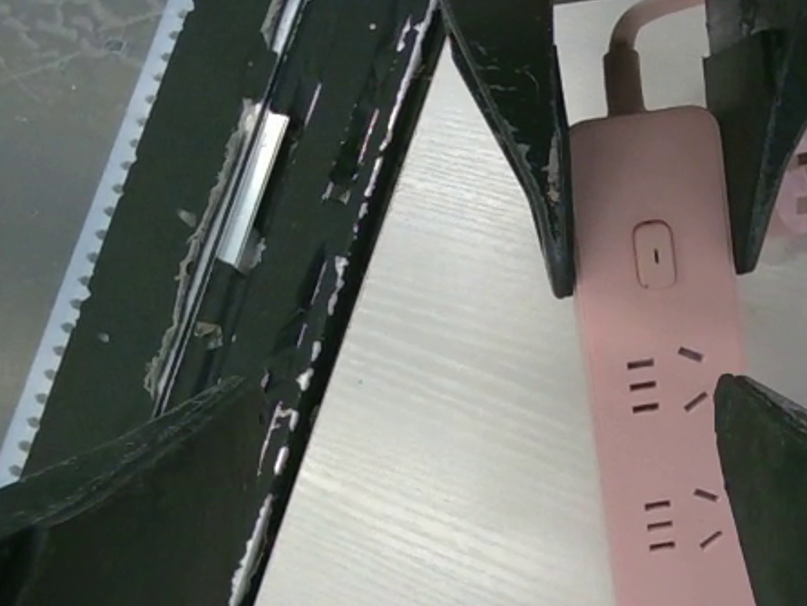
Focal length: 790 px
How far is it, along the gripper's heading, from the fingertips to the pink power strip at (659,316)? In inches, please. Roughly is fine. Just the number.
2

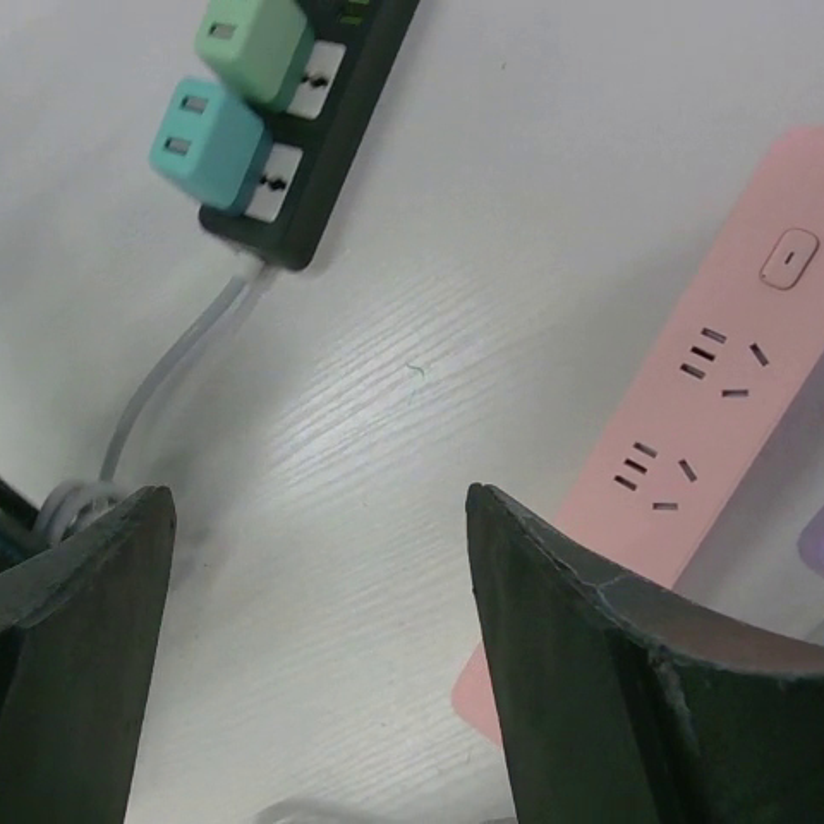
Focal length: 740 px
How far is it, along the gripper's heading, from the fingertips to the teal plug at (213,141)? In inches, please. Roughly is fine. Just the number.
8

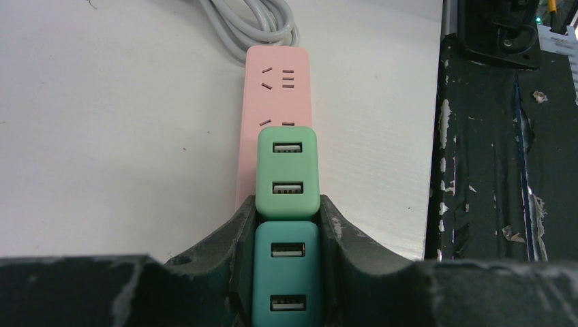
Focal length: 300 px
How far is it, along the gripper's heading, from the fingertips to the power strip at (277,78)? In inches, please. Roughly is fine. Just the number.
4

